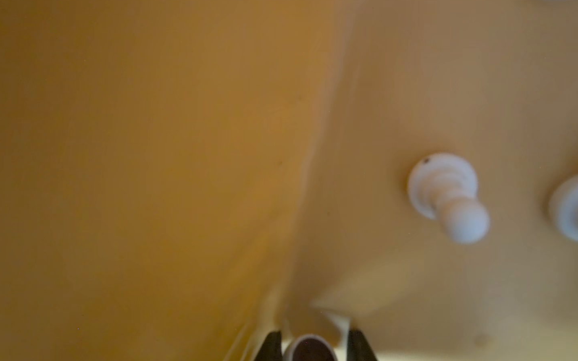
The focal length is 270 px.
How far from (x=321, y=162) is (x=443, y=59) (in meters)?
0.035

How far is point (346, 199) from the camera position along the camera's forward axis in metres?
0.073

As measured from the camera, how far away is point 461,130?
0.061 meters

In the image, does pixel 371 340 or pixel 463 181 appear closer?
pixel 463 181

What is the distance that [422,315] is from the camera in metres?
0.079

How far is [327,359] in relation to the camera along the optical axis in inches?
3.10

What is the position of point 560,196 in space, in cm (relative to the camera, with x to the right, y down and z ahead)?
(6.5, 0.4, 5.9)

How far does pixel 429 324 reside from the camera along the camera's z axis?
7.9 centimetres

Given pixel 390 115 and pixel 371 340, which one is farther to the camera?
pixel 371 340

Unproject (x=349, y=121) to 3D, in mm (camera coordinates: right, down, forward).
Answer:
(15, -14, 67)

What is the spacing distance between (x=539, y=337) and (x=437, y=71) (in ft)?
0.260

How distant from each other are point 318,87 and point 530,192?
0.057 metres

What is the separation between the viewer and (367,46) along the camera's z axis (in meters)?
0.061

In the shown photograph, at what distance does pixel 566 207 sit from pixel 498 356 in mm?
49

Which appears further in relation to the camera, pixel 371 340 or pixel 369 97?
pixel 371 340

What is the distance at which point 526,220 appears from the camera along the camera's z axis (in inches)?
2.49

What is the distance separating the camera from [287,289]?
8.5 cm

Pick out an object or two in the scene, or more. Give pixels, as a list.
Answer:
- white pawn [447,197]
- tray wall [101,146]
